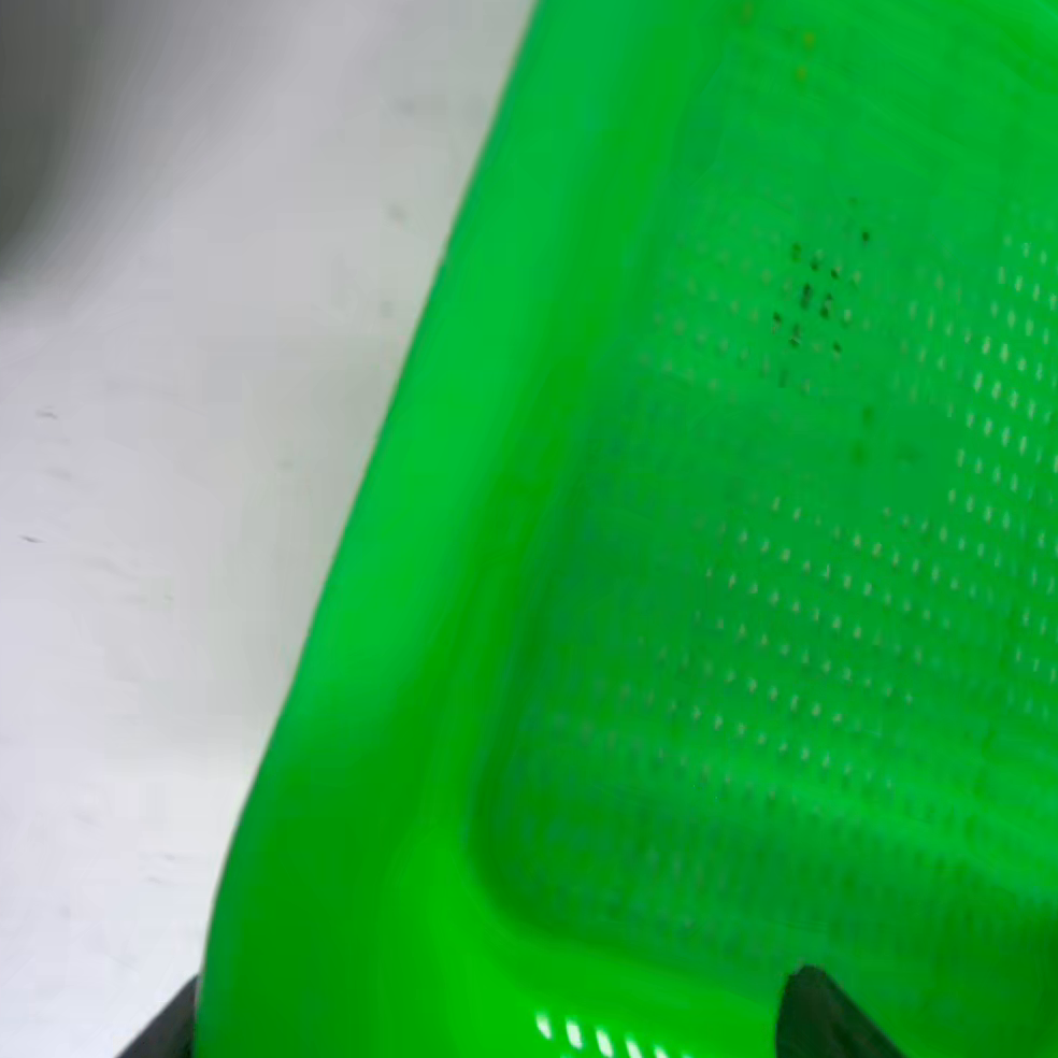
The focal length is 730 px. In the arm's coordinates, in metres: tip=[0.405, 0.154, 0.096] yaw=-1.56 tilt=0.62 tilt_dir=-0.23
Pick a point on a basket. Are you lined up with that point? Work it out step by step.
Basket: at (937, 599)
Where the gripper would land if lowered vertically: (448, 859)
Gap right in the image ≈ 0.141 m
Gap up in the image ≈ 0.062 m
Image right, in the arm's axes = (cos(yaw), sin(yaw)) = (cos(-1.56), sin(-1.56)) = (0.011, -1.000)
Image up, in the arm's axes = (-sin(yaw), cos(yaw)) = (1.000, 0.011)
Move = gap right × image right + gap up × image up = 0.141 × (0.011, -1.000) + 0.062 × (1.000, 0.011) = (0.064, -0.140) m
Target = tip + move = (0.405, 0.154) + (0.064, -0.140) = (0.469, 0.014) m
Distance to move = √(0.064² + (-0.140)²) = 0.154 m
Lined up (within 0.02 m)? 0.154 ≥ 0.02, so no
